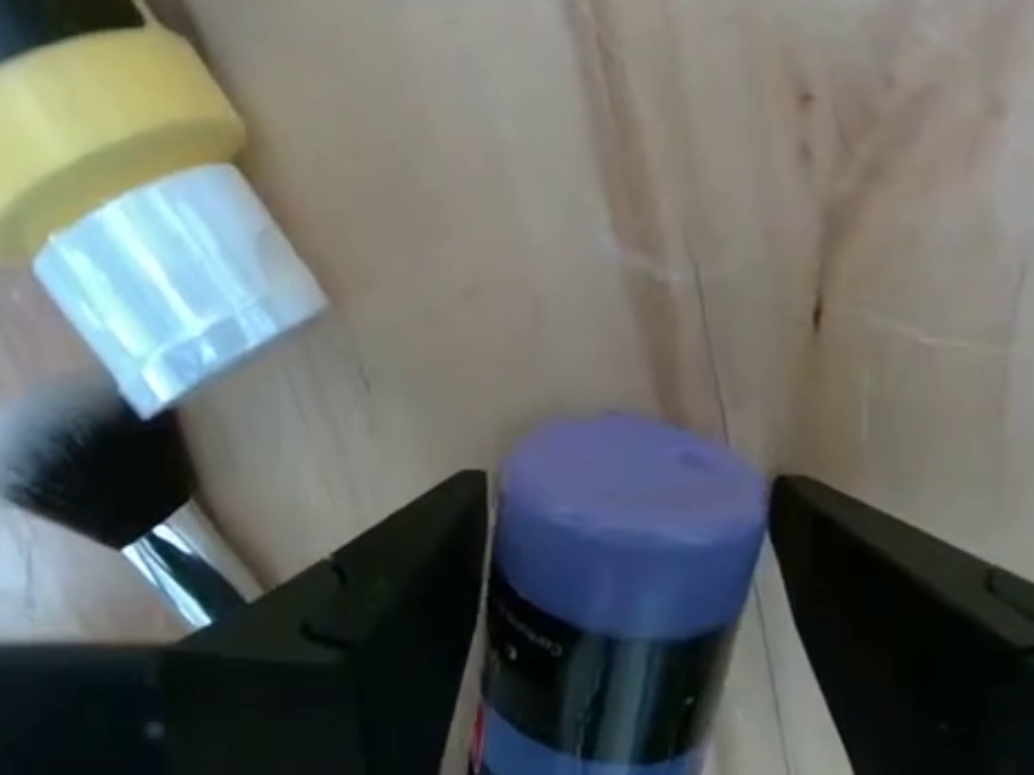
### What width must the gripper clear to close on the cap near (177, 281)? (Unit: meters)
0.025 meters

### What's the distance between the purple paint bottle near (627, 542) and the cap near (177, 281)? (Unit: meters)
0.058 meters

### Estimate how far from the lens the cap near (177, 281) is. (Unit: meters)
0.080 meters

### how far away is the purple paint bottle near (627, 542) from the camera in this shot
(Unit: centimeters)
8.1 centimeters

